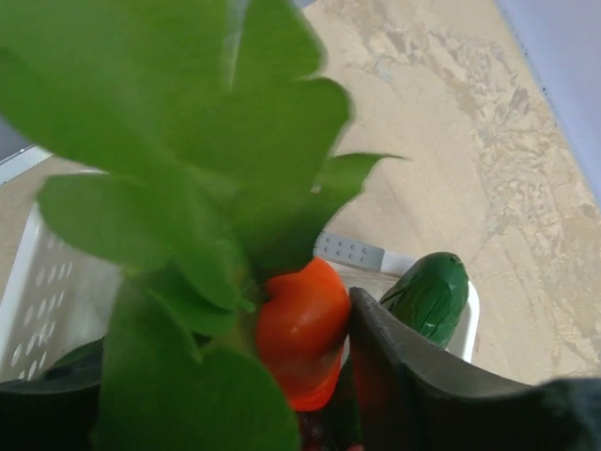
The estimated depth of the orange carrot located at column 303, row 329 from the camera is 112 millimetres.
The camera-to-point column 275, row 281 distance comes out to 114 millimetres.
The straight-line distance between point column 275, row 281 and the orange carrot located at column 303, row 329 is 15 millimetres.
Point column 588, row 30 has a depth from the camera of 319 millimetres.
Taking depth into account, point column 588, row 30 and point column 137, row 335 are 400 millimetres apart.
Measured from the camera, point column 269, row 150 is 83 millimetres away.
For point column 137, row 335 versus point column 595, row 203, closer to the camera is point column 137, row 335.
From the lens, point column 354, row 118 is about 286 millimetres away.
